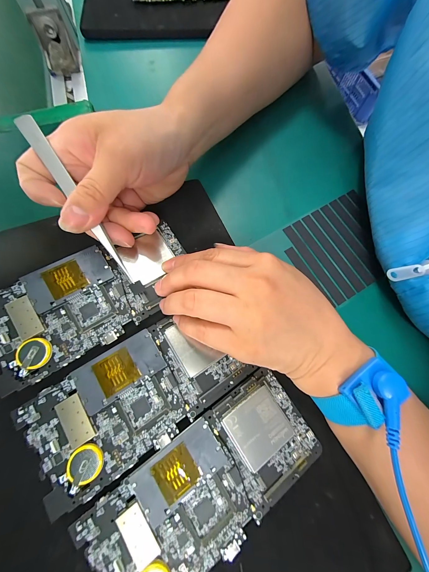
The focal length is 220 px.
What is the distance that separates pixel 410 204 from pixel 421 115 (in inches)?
2.42

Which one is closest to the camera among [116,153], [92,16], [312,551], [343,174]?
[116,153]

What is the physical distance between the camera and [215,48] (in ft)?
0.588

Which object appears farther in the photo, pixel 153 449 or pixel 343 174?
pixel 343 174

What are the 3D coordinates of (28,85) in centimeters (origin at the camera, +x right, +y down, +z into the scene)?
(-104.5, -113.4, 121.6)

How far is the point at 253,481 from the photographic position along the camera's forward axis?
158 millimetres

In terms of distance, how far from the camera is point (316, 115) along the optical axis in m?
0.259

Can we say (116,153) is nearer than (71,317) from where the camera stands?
Yes

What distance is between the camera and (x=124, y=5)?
27.5 centimetres

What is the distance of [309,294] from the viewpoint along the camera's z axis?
0.500 feet

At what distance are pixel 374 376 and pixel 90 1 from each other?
20.22 inches

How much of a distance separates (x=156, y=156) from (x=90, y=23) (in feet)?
0.943

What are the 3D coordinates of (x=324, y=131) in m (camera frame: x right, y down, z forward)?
(0.130, -0.183, 0.254)

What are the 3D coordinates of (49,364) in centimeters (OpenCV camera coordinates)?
(-11.4, 5.4, 15.7)

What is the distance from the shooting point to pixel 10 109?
130.6 centimetres

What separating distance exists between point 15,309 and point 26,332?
1.8cm

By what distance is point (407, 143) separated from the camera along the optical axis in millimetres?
166

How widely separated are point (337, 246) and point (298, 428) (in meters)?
0.169

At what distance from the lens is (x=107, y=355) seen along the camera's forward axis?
162 mm

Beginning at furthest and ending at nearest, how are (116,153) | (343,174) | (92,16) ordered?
(92,16) → (343,174) → (116,153)

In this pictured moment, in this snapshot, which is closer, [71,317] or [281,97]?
[71,317]

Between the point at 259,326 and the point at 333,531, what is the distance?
157 millimetres

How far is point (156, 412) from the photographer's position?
159 millimetres
